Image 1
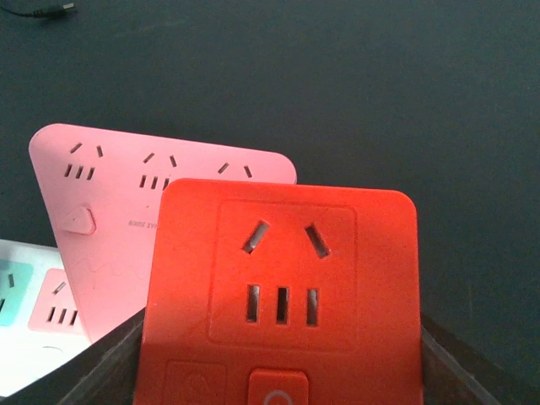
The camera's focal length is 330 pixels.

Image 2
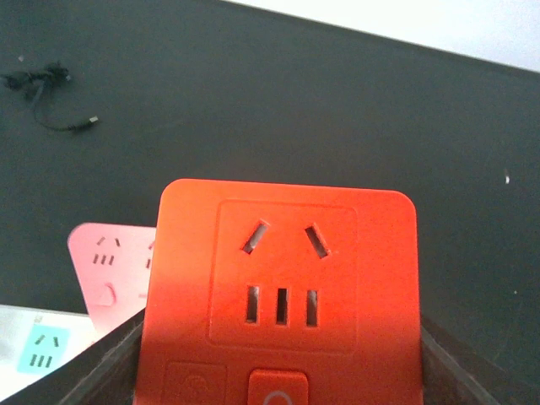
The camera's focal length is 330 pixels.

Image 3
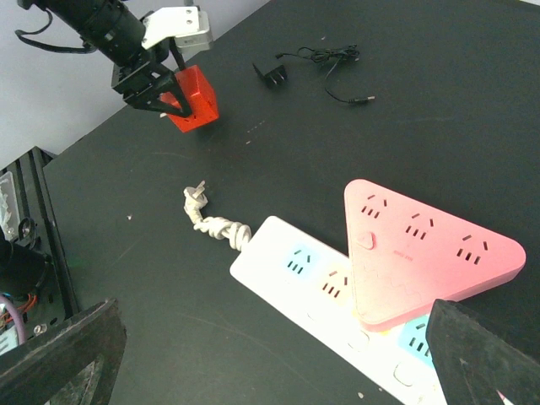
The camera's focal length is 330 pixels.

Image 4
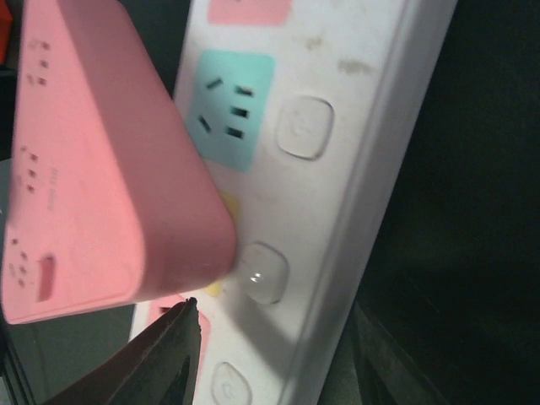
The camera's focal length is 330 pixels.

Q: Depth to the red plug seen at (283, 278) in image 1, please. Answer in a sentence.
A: The range from the camera to the red plug seen at (283, 278) in image 1 is 7.0 cm.
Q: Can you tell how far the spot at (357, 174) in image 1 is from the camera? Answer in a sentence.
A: The camera's distance to the spot at (357, 174) in image 1 comes out to 24.3 cm.
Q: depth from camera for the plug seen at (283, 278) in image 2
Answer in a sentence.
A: The camera depth at the plug seen at (283, 278) in image 2 is 7.0 cm.
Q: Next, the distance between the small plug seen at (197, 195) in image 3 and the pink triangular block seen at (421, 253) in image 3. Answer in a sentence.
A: The actual distance between the small plug seen at (197, 195) in image 3 and the pink triangular block seen at (421, 253) in image 3 is close to 26.7 cm.
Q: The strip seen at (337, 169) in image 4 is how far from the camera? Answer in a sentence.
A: The picture puts the strip seen at (337, 169) in image 4 at a depth of 7.9 cm.
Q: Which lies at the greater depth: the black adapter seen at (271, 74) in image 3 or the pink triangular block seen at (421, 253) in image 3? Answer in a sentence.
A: Seen from the camera, of the black adapter seen at (271, 74) in image 3 and the pink triangular block seen at (421, 253) in image 3 the further one is the black adapter.
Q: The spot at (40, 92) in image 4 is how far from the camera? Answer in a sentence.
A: The picture puts the spot at (40, 92) in image 4 at a depth of 12.1 cm.
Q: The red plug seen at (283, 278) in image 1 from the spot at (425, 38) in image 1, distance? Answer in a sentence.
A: The distance of the red plug seen at (283, 278) in image 1 from the spot at (425, 38) in image 1 is about 30.8 cm.
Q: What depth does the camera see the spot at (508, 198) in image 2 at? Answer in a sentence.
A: In camera coordinates, the spot at (508, 198) in image 2 has a depth of 31.1 cm.
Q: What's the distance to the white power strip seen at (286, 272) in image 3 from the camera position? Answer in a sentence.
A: The distance between the lens and the white power strip seen at (286, 272) in image 3 is 32.2 cm.
